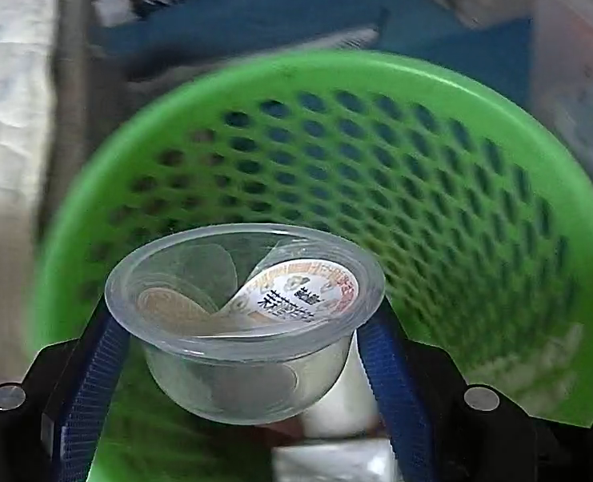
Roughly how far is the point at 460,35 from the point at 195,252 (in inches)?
31.44

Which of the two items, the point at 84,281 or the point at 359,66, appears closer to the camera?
the point at 84,281

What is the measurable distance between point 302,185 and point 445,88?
0.13 meters

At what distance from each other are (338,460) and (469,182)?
0.18 metres

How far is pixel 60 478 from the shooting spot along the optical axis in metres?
0.07

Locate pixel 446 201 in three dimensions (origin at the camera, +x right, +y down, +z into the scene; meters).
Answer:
(0.098, -0.024, 0.310)

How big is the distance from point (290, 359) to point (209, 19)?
97.0 centimetres

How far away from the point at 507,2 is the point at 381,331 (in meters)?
0.84

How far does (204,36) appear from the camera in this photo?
889mm

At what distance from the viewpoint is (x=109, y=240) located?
24.3 centimetres

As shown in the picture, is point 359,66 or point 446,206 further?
point 446,206

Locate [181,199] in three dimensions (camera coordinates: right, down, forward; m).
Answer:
(-0.070, -0.025, 0.294)

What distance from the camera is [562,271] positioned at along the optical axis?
0.22 metres

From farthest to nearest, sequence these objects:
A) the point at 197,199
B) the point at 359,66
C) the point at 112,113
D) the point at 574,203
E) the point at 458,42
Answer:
the point at 458,42, the point at 112,113, the point at 197,199, the point at 359,66, the point at 574,203

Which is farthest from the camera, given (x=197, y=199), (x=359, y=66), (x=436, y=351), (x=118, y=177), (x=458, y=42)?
(x=458, y=42)

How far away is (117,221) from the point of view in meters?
0.25

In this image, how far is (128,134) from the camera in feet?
0.82

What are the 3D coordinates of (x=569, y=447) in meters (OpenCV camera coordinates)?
(0.050, 0.039, 0.074)

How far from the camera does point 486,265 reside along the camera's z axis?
30.1cm

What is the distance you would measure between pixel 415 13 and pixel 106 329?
89.2 centimetres

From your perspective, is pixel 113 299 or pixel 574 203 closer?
pixel 113 299

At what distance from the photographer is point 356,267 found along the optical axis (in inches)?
4.87

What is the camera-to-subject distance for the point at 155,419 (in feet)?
0.75
